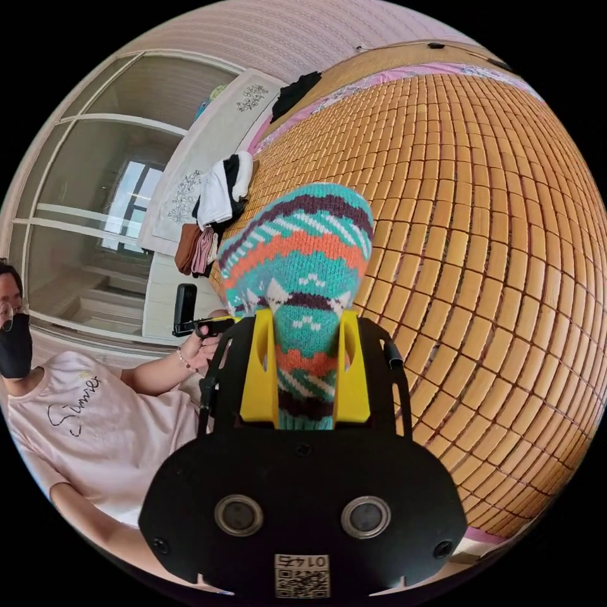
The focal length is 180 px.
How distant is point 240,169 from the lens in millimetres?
658

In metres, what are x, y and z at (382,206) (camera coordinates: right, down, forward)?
(0.123, -0.164, 0.241)

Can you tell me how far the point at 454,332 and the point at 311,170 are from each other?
1.651 ft

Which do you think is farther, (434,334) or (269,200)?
(269,200)

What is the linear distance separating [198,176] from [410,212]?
155.1cm

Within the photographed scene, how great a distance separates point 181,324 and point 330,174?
17.85 inches

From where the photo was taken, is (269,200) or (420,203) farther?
(269,200)

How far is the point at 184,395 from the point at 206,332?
9.34 inches

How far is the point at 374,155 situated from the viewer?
25.9 centimetres

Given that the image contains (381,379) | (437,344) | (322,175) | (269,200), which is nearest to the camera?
(381,379)

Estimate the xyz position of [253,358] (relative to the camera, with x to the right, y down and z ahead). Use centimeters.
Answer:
(-2.5, 2.4, 8.1)

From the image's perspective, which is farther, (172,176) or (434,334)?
(172,176)

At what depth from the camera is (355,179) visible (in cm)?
28.7

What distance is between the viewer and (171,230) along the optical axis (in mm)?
1056

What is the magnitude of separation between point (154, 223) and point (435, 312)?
1643 millimetres

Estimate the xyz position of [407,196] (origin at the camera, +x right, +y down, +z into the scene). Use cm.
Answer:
(15.3, -16.8, 20.9)

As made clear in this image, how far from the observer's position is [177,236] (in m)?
1.103

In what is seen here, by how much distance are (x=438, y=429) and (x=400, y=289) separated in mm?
178

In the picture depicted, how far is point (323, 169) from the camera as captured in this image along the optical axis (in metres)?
0.367

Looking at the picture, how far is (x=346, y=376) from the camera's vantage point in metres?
0.074

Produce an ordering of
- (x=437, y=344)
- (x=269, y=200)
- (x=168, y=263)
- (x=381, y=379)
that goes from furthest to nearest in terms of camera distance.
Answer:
(x=168, y=263) → (x=269, y=200) → (x=437, y=344) → (x=381, y=379)

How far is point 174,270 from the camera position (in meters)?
1.291

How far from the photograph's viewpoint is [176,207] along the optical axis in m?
1.010
